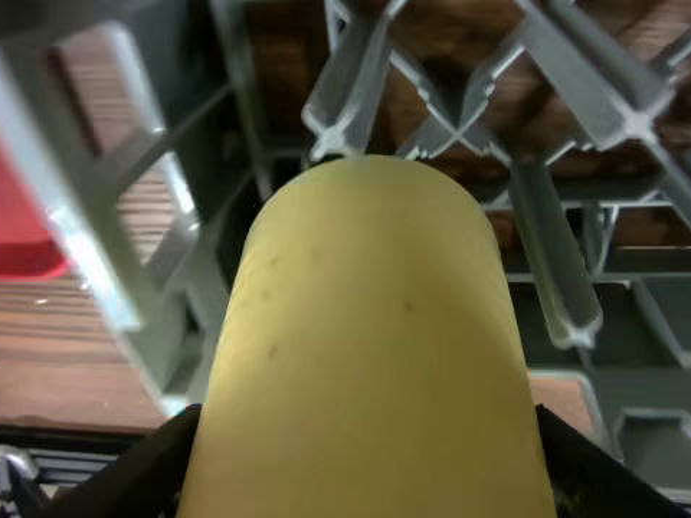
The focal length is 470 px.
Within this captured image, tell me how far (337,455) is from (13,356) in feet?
1.04

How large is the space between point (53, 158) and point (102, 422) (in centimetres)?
30.1

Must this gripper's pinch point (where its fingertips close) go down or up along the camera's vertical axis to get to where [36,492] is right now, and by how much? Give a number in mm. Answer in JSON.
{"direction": "down", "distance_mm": 149}

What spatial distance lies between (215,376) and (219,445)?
0.01 metres

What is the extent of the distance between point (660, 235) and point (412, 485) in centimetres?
17.3

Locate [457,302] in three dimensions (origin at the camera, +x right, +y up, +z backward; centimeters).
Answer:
(2.0, -0.8, -8.1)

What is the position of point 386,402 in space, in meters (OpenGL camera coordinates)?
(0.006, -0.021, -0.068)

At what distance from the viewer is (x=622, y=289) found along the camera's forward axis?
18.0 cm

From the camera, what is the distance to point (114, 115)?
0.19 meters

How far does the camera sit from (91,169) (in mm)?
100

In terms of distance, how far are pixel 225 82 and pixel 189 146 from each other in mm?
37

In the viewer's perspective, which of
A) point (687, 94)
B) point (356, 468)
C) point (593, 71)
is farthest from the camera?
point (687, 94)

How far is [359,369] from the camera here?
2.81 inches

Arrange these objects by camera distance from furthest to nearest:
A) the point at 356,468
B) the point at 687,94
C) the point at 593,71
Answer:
1. the point at 687,94
2. the point at 593,71
3. the point at 356,468

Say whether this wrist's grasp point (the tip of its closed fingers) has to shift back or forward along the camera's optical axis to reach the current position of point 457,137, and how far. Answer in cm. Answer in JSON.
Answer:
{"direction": "forward", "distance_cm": 4.7}

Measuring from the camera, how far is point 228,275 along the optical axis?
0.538 ft

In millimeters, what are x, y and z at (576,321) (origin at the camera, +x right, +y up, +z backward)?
(54, -15, -107)

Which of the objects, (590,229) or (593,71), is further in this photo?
(590,229)

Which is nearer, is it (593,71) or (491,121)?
(593,71)

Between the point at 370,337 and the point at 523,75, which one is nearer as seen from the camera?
the point at 370,337

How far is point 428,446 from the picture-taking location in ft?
0.22

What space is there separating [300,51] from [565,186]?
0.353 feet

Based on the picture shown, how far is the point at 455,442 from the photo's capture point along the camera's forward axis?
2.64 inches

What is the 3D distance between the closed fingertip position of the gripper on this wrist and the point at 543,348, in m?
0.10

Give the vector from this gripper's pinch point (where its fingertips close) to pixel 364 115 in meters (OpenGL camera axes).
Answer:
(0.000, 0.064, 0.000)

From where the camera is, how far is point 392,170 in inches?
3.83

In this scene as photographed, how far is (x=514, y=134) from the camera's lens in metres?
0.17
